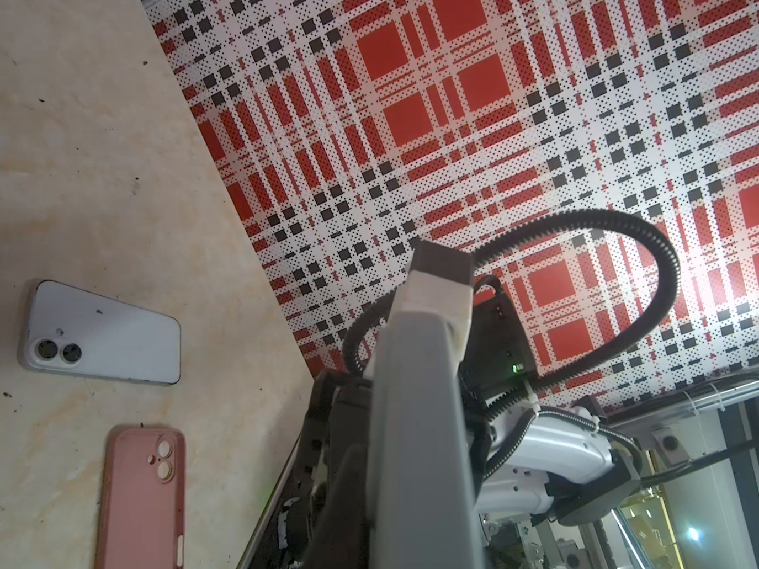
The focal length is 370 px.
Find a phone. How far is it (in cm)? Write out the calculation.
Position in the image: (92, 336)
Edges: (27, 322), (179, 345)
Span in pixels = sqrt((179 - 27)^2 + (345 - 322)^2) = 154 px
Actual span ≈ 13.6 cm
Depth = focal length * actual span / span in pixels = 370 * 13.6 / 154 = 32.7 cm
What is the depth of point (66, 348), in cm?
30.4
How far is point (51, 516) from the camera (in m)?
0.265
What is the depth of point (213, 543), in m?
0.378
